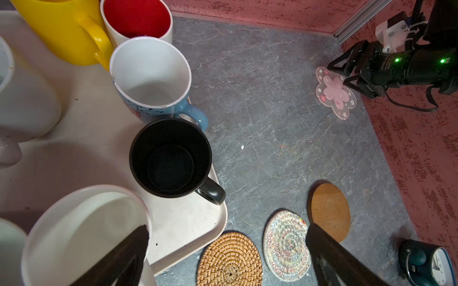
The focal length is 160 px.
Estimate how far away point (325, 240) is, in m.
0.079
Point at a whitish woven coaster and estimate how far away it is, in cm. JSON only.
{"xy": [287, 254], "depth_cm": 28.4}
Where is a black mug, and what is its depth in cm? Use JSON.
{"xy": [170, 150], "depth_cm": 25.6}
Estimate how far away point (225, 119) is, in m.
0.315
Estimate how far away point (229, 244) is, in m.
0.256
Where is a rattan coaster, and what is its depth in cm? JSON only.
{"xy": [229, 265], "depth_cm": 24.8}
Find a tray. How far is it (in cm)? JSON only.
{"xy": [78, 157], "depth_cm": 21.8}
